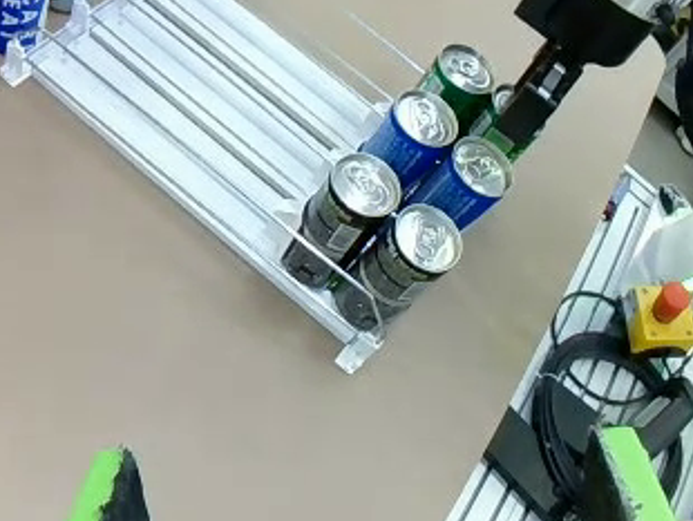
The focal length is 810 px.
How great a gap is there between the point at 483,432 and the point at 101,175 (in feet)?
1.216

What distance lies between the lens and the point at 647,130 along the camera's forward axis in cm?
247.6

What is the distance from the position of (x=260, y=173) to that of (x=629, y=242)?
0.595 metres

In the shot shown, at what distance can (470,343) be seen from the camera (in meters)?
0.685

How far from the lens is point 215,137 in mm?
668

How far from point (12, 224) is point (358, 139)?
317mm

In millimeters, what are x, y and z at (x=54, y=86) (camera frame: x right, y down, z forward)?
(-240, -143, 629)

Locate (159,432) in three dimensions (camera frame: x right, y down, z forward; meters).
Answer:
(-0.129, 0.121, 0.546)

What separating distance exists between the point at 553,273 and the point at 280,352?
295 millimetres

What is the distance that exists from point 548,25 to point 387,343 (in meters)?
0.280

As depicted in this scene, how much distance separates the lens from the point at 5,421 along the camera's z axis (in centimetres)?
50.4

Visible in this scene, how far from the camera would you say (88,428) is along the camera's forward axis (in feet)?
1.725

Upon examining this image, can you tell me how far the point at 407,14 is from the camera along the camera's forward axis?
0.855 m

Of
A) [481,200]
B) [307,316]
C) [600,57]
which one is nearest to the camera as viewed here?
[600,57]

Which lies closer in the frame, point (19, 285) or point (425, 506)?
point (19, 285)

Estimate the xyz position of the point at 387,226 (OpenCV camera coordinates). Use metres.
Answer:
(0.029, -0.023, 0.563)

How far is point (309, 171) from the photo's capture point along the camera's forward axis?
27.18 inches

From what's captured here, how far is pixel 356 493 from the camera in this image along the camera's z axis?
22.94 inches

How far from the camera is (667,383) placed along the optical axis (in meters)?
0.915

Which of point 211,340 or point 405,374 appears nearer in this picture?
point 211,340

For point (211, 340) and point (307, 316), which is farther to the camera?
point (307, 316)

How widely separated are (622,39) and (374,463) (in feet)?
1.162

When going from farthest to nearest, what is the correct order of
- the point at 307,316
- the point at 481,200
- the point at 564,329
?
the point at 564,329 → the point at 307,316 → the point at 481,200
